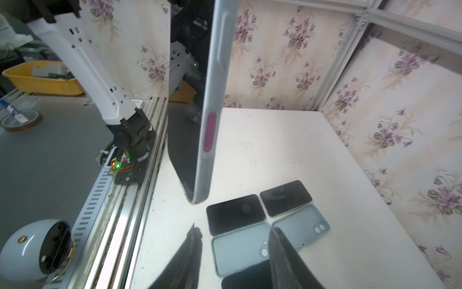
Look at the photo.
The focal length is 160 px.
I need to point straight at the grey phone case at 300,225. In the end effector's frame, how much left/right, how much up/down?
Right: 18.1 cm and down: 28.9 cm

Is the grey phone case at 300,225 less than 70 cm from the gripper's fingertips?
Yep

